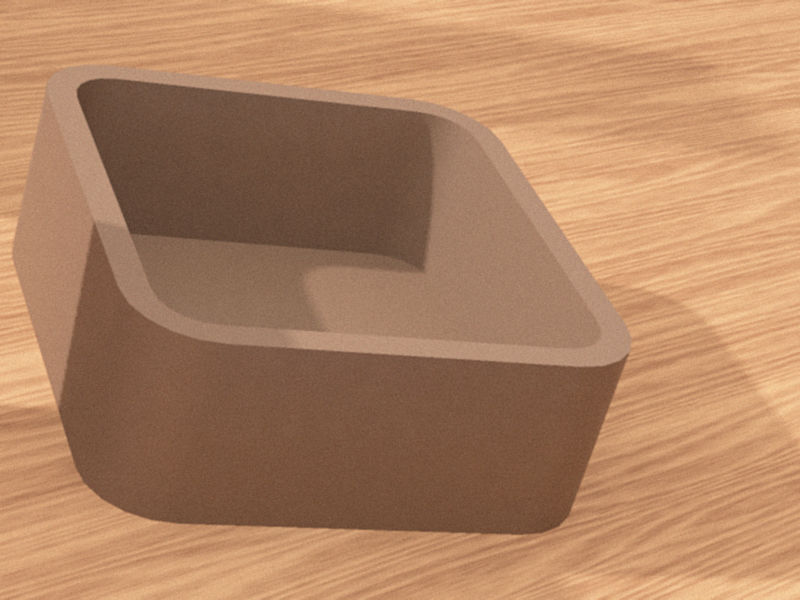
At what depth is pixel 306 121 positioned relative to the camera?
593 millimetres

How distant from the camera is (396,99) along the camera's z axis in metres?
0.605

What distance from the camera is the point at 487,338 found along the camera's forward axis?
0.582m

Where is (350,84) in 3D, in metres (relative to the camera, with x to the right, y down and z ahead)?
(-0.016, -0.068, 0.723)

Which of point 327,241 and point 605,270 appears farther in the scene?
point 605,270

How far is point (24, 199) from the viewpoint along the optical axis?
56.8 centimetres

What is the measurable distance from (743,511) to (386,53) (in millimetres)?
246

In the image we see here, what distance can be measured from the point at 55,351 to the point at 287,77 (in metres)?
0.207

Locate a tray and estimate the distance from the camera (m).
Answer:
[307,256], 0.611 m

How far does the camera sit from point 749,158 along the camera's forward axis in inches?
29.81

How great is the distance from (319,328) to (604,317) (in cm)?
8.4

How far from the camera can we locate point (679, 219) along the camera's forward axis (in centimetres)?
70.1

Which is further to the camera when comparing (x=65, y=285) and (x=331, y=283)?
(x=331, y=283)

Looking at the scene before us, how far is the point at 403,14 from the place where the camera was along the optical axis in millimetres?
785

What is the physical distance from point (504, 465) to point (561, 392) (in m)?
0.022

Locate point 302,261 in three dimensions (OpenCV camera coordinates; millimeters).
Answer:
(-26, -10, 608)

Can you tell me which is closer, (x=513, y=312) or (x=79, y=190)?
(x=79, y=190)

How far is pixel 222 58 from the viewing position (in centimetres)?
71.4
